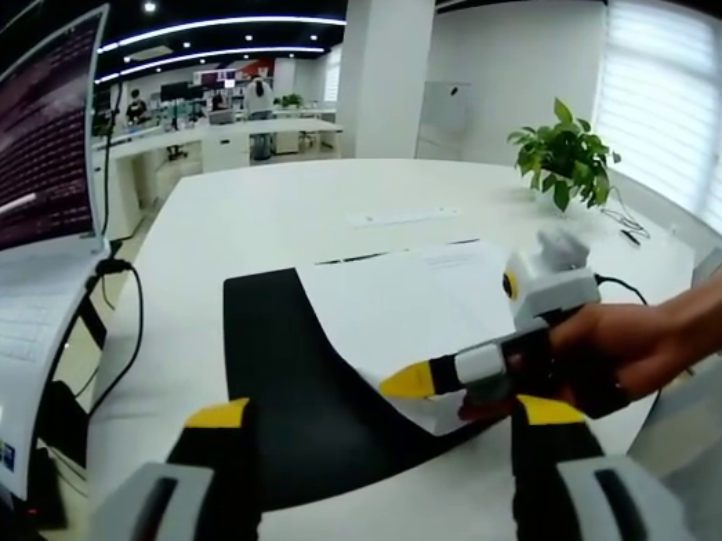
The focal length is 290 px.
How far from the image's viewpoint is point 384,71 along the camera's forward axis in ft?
7.829

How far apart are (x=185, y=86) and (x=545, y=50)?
18.193ft

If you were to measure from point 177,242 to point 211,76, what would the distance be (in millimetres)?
4873

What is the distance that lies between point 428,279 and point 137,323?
0.427 meters

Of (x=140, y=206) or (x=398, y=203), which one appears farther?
(x=140, y=206)

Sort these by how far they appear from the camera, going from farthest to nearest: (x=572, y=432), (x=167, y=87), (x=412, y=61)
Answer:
(x=167, y=87), (x=412, y=61), (x=572, y=432)

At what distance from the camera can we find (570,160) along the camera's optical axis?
0.703 meters

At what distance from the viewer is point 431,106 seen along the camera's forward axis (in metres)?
3.223

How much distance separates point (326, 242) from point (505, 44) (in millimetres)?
3261

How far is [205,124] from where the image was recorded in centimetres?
258.2

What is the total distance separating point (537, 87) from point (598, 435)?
3018 millimetres

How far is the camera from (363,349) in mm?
309

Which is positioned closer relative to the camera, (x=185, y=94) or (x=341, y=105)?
(x=341, y=105)

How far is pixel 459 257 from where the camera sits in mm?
477

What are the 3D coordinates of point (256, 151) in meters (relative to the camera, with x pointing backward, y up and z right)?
(-4.224, 1.915, -1.724)

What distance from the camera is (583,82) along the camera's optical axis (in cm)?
157.5

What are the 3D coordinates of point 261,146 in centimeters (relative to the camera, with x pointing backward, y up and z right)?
(-421.6, 197.7, -163.2)

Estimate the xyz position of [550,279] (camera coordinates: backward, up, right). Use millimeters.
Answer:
(-178, -7, 135)

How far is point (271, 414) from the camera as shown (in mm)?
237

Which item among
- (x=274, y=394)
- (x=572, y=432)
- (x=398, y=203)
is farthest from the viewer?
(x=398, y=203)

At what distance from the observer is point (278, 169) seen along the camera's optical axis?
94.6 cm

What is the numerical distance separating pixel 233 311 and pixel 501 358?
0.314 metres

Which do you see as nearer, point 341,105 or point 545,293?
point 545,293
